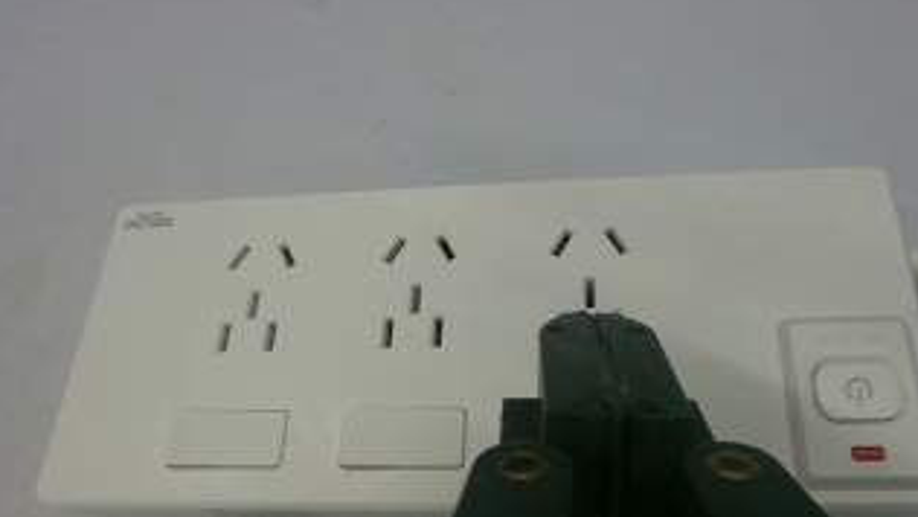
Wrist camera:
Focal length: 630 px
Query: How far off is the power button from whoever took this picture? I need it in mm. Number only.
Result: 140
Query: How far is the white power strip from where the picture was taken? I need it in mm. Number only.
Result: 160
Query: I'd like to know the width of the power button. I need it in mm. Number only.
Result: 18
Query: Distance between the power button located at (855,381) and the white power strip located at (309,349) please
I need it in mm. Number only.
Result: 130
